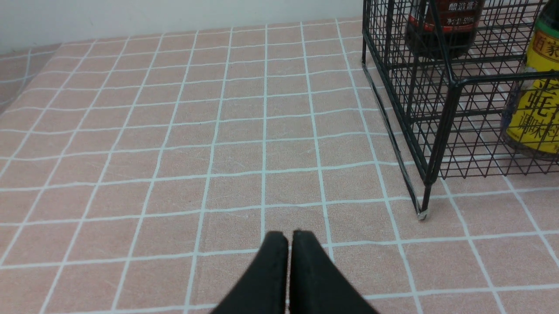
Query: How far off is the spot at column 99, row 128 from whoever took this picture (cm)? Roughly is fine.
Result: The depth is 41 centimetres.
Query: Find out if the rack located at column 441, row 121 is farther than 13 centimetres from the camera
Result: yes
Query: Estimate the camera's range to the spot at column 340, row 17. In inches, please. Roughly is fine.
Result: Maybe 22 inches.
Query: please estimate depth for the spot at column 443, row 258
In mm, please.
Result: It's about 270 millimetres away.
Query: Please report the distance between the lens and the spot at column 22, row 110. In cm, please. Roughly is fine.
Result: It's roughly 44 centimetres from the lens.
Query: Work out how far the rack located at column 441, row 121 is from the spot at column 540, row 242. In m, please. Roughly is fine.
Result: ~0.12 metres
